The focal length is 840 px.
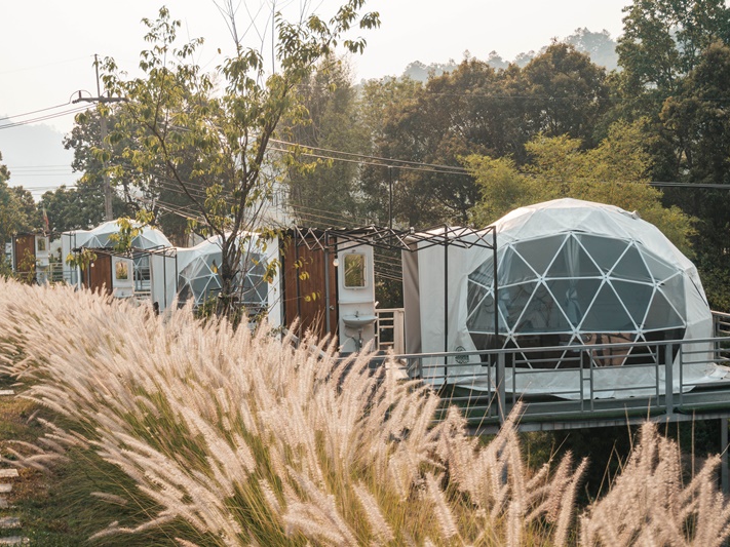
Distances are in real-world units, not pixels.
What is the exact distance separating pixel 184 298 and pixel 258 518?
19.2 m

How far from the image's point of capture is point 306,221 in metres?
36.5

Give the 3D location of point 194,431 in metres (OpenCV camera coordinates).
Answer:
(-0.71, 0.66, 3.51)

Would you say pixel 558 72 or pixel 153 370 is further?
pixel 558 72

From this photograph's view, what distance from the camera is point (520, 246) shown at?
1288 cm

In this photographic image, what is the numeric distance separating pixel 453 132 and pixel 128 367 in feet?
106

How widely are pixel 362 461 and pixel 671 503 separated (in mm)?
1511

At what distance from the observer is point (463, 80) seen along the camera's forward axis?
3640cm

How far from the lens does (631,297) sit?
12.2 m

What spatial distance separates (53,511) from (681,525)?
3684 millimetres

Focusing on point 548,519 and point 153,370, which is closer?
point 548,519

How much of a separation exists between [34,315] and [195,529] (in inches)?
292

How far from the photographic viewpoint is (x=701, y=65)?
94.9 feet

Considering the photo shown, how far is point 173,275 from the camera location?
23471 millimetres

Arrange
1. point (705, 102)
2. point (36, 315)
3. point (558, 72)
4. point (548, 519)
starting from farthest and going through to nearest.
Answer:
1. point (558, 72)
2. point (705, 102)
3. point (36, 315)
4. point (548, 519)

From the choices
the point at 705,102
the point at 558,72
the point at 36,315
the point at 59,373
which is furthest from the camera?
the point at 558,72

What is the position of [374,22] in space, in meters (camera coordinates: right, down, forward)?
(0.11, -2.86, 9.60)

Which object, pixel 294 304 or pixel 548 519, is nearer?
pixel 548 519

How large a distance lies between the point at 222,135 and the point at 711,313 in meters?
7.84

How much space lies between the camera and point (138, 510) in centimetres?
388

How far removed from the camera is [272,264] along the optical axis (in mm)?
9815

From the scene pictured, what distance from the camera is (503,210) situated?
2734 centimetres

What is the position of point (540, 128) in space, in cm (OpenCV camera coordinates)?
(730, -602, 3513)
